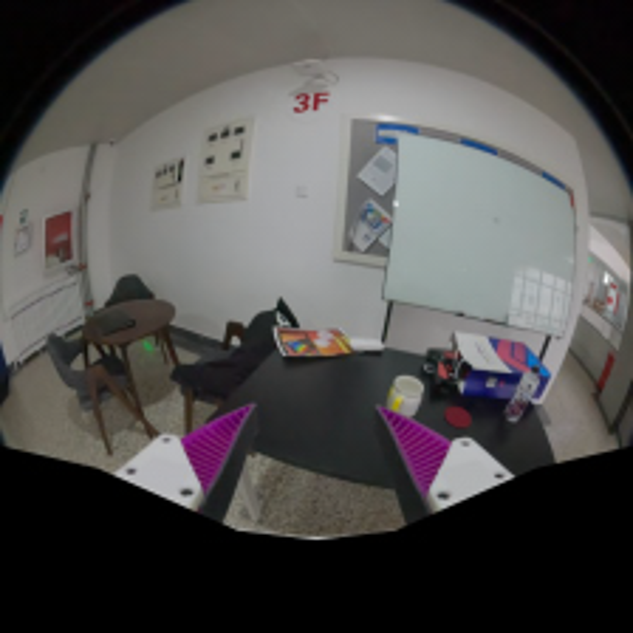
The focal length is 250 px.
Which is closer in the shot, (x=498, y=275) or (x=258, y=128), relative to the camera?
(x=498, y=275)

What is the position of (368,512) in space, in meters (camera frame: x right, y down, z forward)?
(0.267, 1.016, 0.938)

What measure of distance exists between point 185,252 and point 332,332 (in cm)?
176.5

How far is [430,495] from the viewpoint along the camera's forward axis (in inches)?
2.46

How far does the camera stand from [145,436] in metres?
1.202

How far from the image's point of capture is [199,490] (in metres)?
0.063

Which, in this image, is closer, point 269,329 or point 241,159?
point 269,329

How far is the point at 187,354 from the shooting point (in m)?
2.282

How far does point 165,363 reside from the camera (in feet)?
6.746

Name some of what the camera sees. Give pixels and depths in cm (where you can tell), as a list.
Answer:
- red-and-white book (317, 346): 91.6 cm
- whiteboard (476, 241): 97.9 cm
- grey speckled mat (312, 498): 102.4 cm
- dark table (317, 397): 65.7 cm
- small round table (145, 320): 121.1 cm
- small pale cup (405, 394)

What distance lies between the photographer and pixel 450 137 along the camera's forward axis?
1085 millimetres

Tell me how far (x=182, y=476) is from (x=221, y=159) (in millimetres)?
2162

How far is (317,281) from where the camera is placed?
1.756 m

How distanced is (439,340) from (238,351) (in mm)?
1293

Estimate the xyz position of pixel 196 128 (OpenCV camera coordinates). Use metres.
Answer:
(-1.115, -1.731, 1.554)

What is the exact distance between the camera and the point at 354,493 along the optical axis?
1066 millimetres

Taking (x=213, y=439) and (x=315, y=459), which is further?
(x=315, y=459)

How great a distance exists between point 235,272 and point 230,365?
3.707ft
